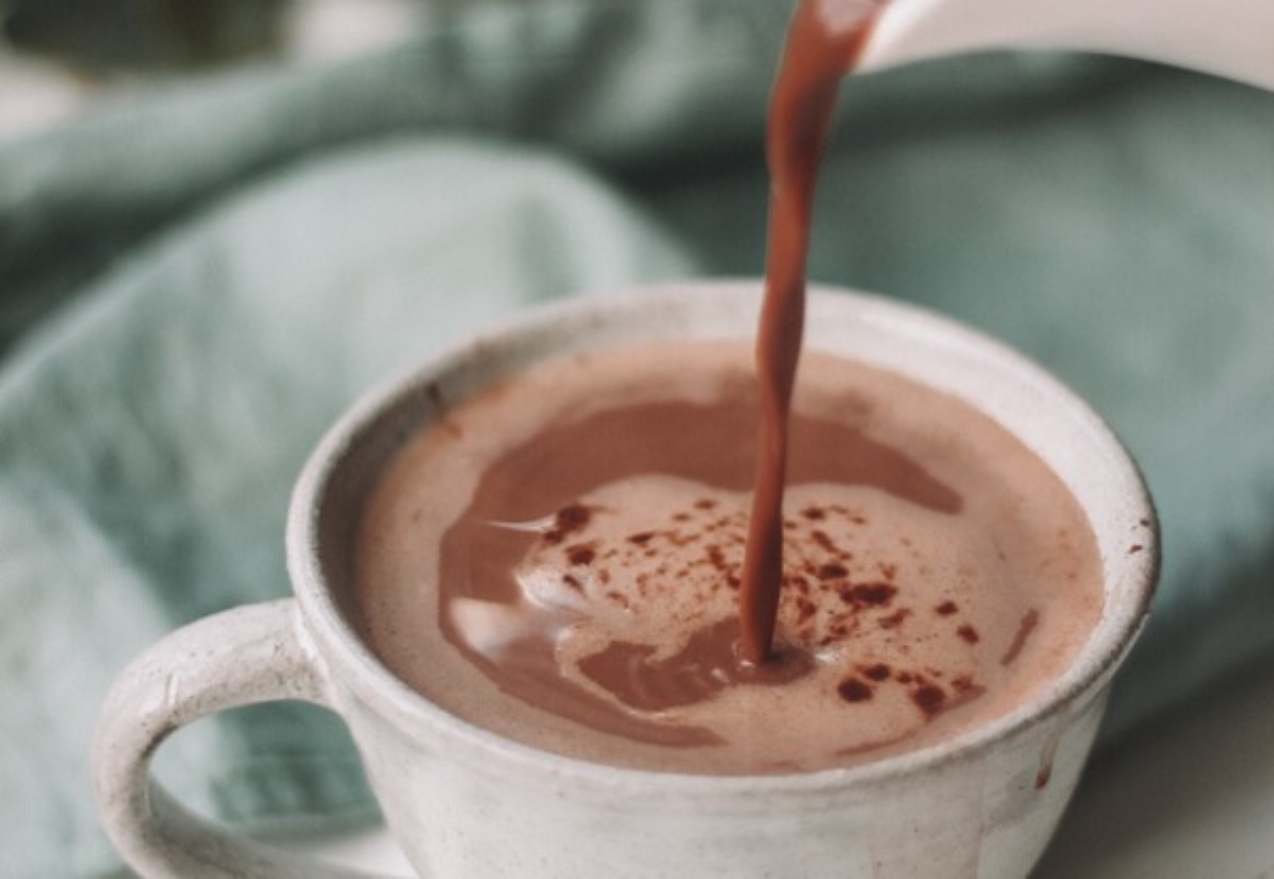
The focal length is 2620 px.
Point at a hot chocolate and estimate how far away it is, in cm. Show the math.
Position in the image: (648, 565)
Opposite edges: (362, 553), (1100, 578)
Apparent span = √((1100 - 362)² + (578 - 553)²) = 738 px
Physical span ≈ 8.6 cm
Depth = focal length · physical span / apparent span = 2620 · 8.6 / 738 = 30.5 cm
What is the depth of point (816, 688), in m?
0.284
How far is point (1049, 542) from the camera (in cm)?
30.8
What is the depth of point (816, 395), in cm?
33.6
